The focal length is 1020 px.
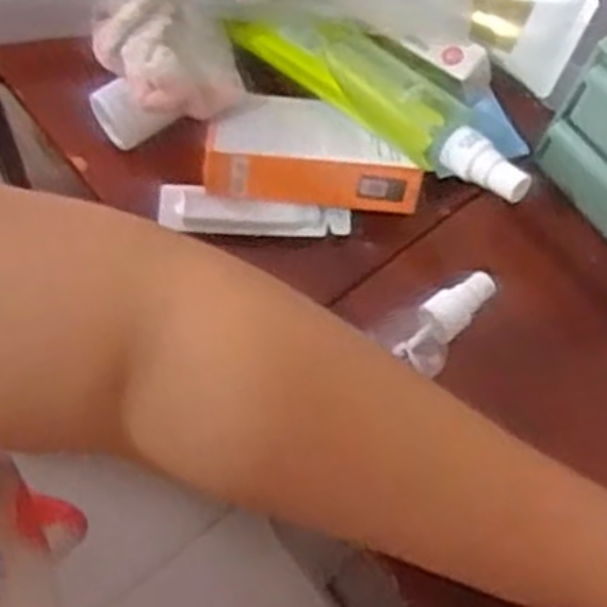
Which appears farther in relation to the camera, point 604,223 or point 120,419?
point 604,223

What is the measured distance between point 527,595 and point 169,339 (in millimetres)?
176

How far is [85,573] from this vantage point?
3.125 feet

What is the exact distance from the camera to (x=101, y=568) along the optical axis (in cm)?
95.3

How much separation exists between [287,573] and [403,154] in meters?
0.543

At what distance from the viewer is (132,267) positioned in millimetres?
357

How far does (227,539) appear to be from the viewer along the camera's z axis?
0.958 m

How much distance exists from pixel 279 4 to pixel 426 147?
0.110m

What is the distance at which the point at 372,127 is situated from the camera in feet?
1.740

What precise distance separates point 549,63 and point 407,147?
3.75 inches

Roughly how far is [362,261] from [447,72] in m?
0.111

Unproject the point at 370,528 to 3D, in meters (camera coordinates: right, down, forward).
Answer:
(0.026, 0.085, 0.400)

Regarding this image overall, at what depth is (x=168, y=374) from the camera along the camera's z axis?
0.363m

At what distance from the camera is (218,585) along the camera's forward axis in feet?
3.123

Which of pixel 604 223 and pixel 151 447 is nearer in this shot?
pixel 151 447

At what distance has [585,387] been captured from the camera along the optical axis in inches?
23.13

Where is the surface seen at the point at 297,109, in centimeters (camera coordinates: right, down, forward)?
(-0.3, -10.4, 53.7)

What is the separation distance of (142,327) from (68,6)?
0.874 ft

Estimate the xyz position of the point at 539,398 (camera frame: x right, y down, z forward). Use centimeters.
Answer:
(13.4, 5.3, 58.9)

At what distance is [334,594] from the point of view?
2.718 ft

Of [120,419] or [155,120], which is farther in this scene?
[155,120]
